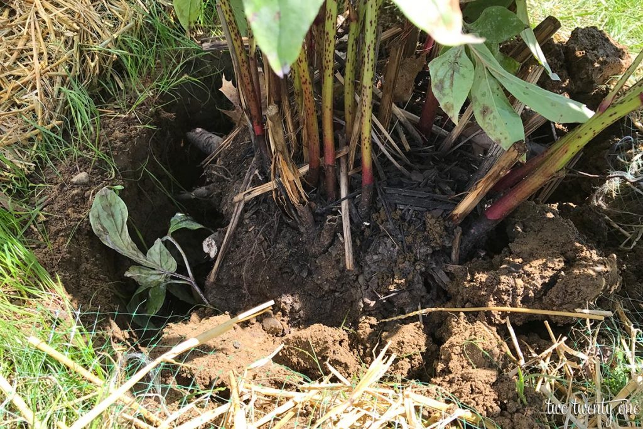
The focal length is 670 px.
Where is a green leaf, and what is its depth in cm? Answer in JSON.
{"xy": [534, 93], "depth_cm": 55.1}
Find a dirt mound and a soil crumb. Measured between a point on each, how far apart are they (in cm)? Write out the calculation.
Dirt mound: at (321, 262), depth ≈ 73.5 cm
Soil crumb: at (537, 267), depth ≈ 67.7 cm
Offset across the image ≈ 21.9 cm
Depth offset = 73.5 - 67.7 = 5.8 cm
Distance = √(offset across the image² + depth offset²) = √(21.9² + 5.8²) = 22.7 cm
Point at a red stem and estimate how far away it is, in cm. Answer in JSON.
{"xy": [429, 100], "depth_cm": 72.0}
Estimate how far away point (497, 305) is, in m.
0.683
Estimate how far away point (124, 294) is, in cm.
78.2
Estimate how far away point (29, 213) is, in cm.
76.9
